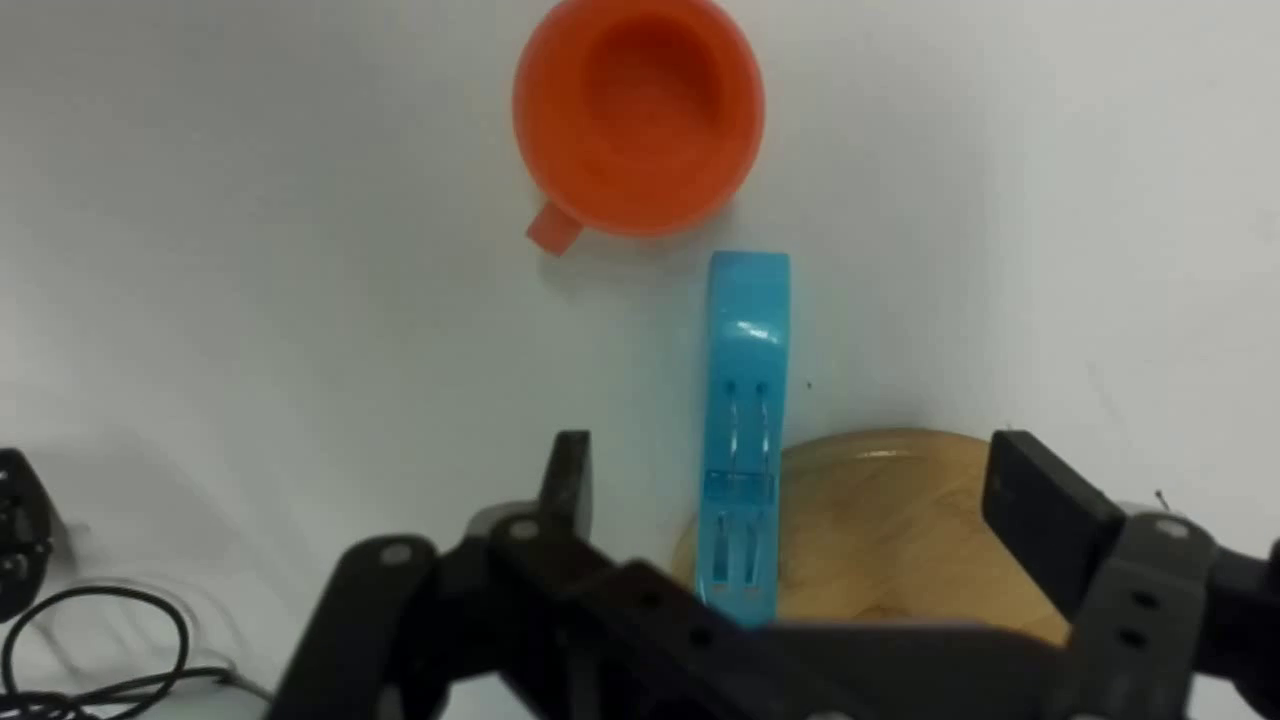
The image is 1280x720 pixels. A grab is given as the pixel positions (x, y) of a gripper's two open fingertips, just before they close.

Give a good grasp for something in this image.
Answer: [[667, 408], [813, 413]]

